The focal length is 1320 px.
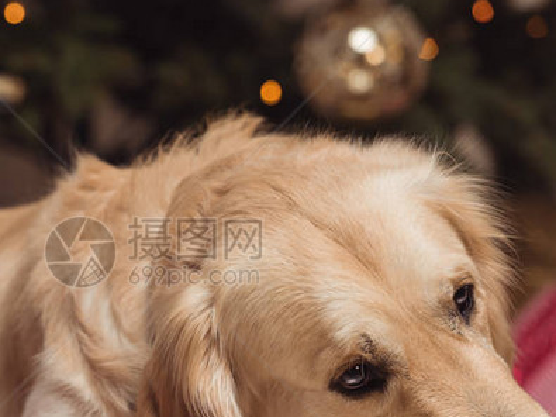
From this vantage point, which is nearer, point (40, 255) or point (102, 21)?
point (40, 255)

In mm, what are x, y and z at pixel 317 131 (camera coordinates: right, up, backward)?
(50, 98, -1707)

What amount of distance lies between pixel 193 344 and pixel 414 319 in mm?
225

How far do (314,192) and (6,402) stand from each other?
52cm

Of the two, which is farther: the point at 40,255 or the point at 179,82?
the point at 179,82

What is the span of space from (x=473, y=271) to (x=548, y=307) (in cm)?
188

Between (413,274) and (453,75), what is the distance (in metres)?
1.81

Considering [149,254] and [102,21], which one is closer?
[149,254]

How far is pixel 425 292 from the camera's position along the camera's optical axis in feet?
4.45

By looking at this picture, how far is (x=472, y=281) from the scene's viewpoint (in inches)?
56.2

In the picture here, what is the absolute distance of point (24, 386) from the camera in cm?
160

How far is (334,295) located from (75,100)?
1.55 meters

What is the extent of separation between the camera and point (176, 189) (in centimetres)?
154

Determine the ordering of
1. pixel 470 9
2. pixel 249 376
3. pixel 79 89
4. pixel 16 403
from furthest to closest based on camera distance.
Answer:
pixel 470 9 > pixel 79 89 > pixel 16 403 > pixel 249 376

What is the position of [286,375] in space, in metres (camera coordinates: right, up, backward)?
(0.01, -0.17, -1.36)

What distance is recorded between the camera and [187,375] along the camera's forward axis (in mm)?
1340

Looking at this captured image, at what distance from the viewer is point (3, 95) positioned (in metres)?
2.80

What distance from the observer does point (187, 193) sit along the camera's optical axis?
1.49 m

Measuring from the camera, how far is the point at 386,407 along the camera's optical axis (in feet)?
4.34

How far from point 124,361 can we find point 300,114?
1503 millimetres

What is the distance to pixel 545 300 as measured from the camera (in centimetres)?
329

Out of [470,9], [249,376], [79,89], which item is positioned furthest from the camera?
[470,9]

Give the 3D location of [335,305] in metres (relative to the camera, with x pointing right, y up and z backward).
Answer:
(0.06, -0.10, -1.33)
